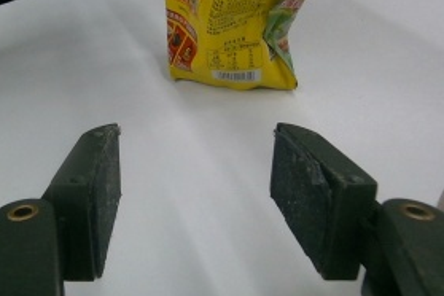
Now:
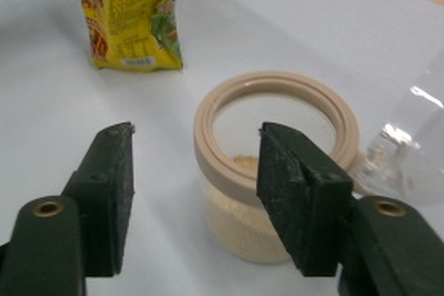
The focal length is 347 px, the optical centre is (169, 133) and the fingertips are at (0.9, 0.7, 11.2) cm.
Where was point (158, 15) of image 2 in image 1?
[278, 11]
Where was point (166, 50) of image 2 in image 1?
[277, 62]
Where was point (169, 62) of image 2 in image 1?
[278, 80]
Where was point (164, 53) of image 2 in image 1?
[275, 66]
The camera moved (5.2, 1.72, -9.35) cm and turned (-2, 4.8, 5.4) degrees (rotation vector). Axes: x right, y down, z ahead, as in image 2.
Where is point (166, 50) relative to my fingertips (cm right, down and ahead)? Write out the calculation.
Same point in image 1: (277, 62)
Lens distortion: small
Corrected for the turn = (277, 62) rotated by (2, -4.8, -5.4) degrees = (239, 43)
Shift in x = 239 − 166 = 73 px
Pixels from centre = 239 − 169 = 70 px
Depth = (focal length × move right − pixels from centre × move ahead) / shift = (347 × 5.2 − 70 × (-9.35)) / 73 = (1804.4 − (-654.5)) / 73 = 2458.9 / 73 = 33.7 cm
Right of the camera = (x − centre x) × depth / focal length = (166 − 169) × 33.7 / 347 = -0.3 cm
Down from the camera = (y − centre y) × depth / focal length = (50 − 133) × 33.7 / 347 = -8.1 cm
Offset = (right, down, depth) − fingertips = (-0.3, -8.1, 33.7) − (0.9, 0.7, 11.2) = (-1.2, -8.8, 22.5) cm
Between the fingers? no
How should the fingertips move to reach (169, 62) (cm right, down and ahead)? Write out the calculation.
Same point in image 1: (278, 80)
Lens distortion: small
Corrected for the turn = (278, 80) rotated by (2, -4.8, -5.4) degrees = (242, 60)
Shift in x = 242 − 169 = 73 px
Pixels from centre = 242 − 169 = 73 px
Depth = (focal length × move right − pixels from centre × move ahead) / shift = (347 × 5.2 − 73 × (-9.35)) / 73 = (1804.4 − (-682.55)) / 73 = 2486.95 / 73 = 34.1 cm
Right of the camera = (x − centre x) × depth / focal length = (169 − 169) × 34.1 / 347 = 0.0 cm
Down from the camera = (y − centre y) × depth / focal length = (62 − 133) × 34.1 / 347 = -7.0 cm
Offset = (right, down, depth) − fingertips = (0.0, -7.0, 34.1) − (0.9, 0.7, 11.2) = (-0.9, -7.7, 22.9) cm
Between the fingers? no
